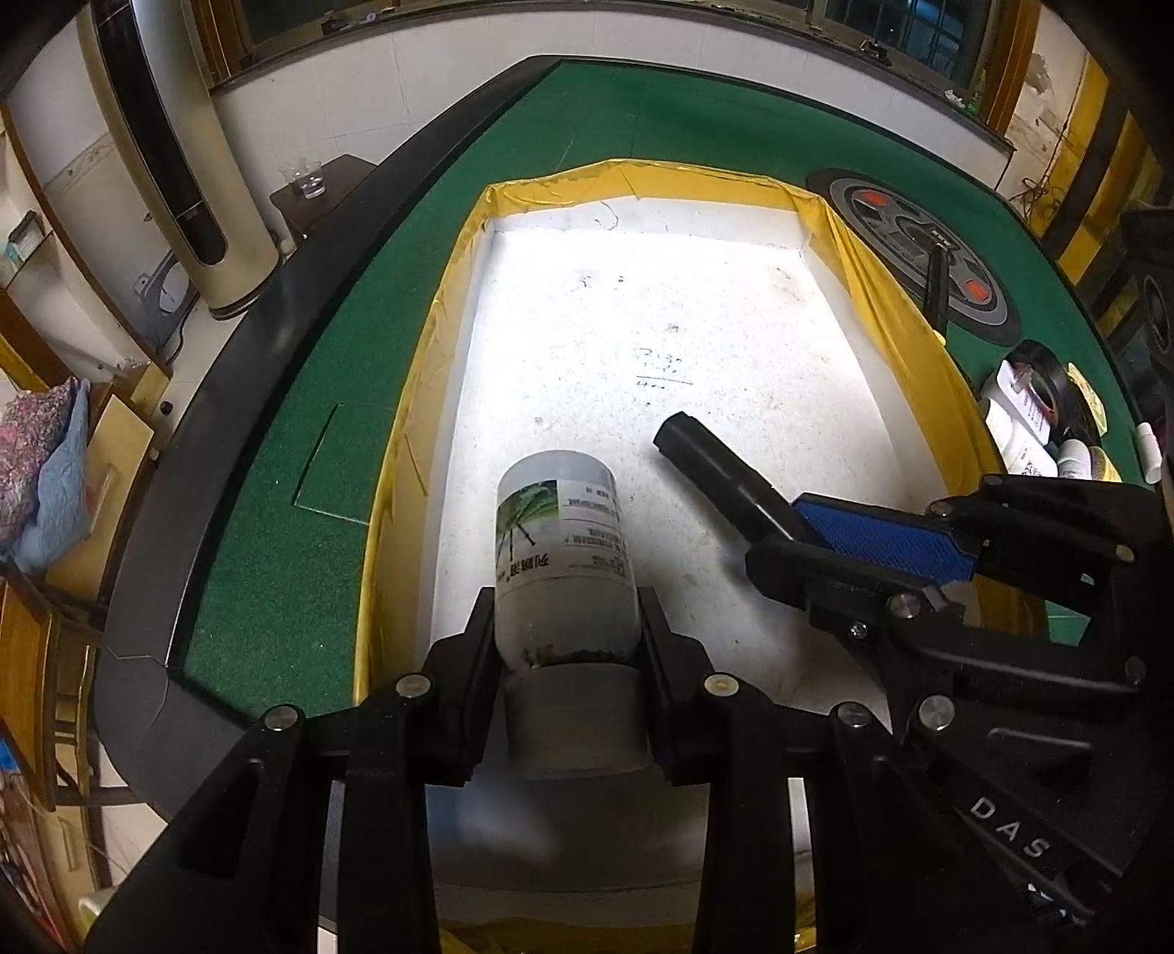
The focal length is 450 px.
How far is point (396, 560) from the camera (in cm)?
10.5
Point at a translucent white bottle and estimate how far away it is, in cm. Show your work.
Position in the image: (564, 604)
Edge pixels: (495, 617), (637, 608)
Apparent span = sqrt((637 - 495)^2 + (617 - 608)^2) = 142 px
Real span ≈ 3.1 cm
Distance = focal length * real span / apparent span = 450 * 3.1 / 142 = 9.8 cm
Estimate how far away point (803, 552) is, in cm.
9.8
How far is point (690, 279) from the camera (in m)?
0.196
